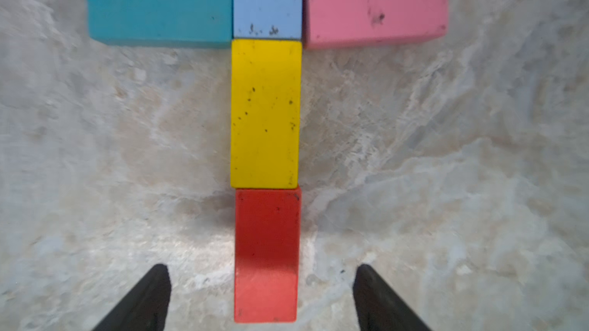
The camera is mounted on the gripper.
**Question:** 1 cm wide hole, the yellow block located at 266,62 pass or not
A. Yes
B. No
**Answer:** B

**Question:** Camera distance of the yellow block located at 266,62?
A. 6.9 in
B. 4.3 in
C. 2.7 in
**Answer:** B

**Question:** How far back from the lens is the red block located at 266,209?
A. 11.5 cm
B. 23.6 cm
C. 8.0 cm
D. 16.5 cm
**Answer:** A

